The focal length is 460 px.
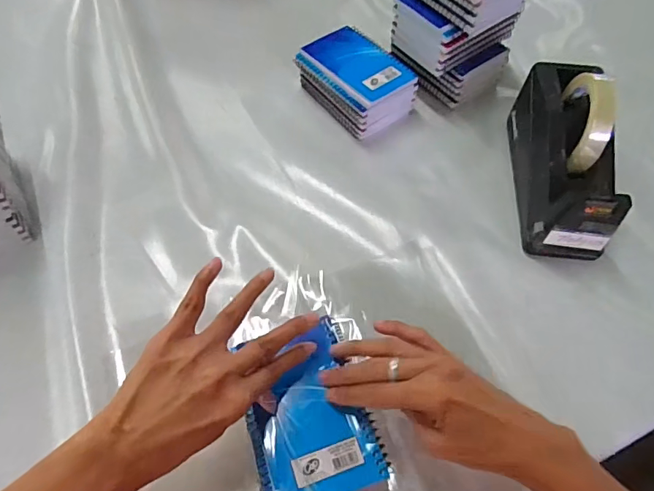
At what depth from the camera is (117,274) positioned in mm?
458

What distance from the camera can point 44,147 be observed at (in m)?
0.56

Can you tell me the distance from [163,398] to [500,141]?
49.3cm

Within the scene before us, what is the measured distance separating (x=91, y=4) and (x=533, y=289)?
0.74m

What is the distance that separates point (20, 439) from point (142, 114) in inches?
14.93

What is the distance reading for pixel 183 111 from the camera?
22.36 inches

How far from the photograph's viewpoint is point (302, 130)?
0.58 m

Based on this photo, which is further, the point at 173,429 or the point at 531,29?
the point at 531,29

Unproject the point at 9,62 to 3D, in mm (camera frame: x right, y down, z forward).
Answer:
(-436, -251, 624)

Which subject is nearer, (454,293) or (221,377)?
(221,377)

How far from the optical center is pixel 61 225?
49.7 centimetres

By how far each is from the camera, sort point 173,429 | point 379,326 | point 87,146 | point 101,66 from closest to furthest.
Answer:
point 173,429 < point 379,326 < point 87,146 < point 101,66

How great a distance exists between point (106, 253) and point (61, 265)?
0.05m

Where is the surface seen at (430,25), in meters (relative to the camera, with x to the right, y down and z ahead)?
(0.118, -0.252, 0.528)

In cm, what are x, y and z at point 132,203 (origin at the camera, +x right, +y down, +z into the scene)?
(-21.5, -4.6, 50.5)

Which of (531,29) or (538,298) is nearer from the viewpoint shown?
(538,298)

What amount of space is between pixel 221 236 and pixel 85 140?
234 mm

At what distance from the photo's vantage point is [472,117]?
0.61 meters

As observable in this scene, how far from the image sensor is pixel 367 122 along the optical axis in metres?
0.55

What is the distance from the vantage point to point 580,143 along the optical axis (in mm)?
454

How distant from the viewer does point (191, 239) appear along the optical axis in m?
0.49

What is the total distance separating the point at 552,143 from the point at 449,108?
6.57 inches

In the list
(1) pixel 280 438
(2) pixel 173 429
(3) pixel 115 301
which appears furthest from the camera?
(3) pixel 115 301
